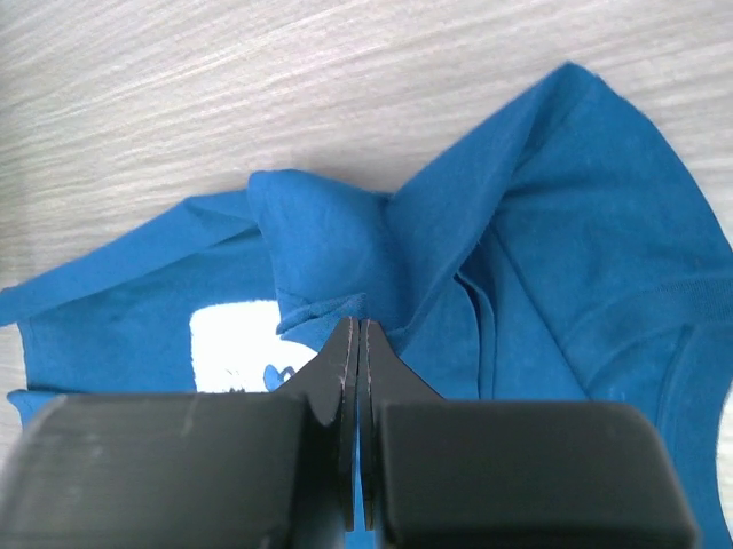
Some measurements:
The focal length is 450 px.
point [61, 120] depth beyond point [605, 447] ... 395 millimeters
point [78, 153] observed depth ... 420 millimeters
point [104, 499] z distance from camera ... 30 millimeters
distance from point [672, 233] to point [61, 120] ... 508 millimeters
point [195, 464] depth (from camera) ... 32 millimeters
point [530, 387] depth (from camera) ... 253 millimeters
